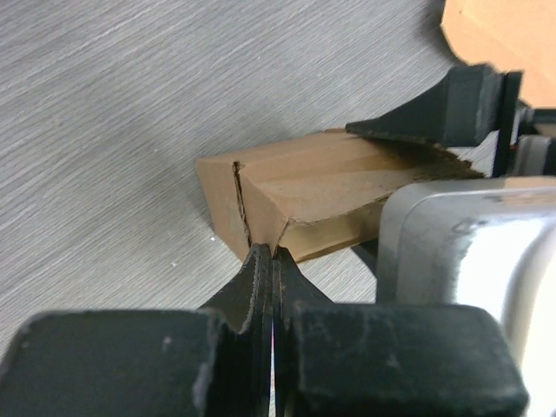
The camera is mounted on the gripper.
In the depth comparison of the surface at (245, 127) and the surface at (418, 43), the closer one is the surface at (245, 127).
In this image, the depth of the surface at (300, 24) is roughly 273 mm.
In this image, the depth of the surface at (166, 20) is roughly 238 mm.
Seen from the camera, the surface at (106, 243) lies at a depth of 240 mm.
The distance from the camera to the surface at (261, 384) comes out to 67 mm.
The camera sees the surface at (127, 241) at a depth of 245 mm.
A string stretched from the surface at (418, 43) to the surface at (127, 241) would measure 306 mm.
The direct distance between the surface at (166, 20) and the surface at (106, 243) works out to 163 mm.
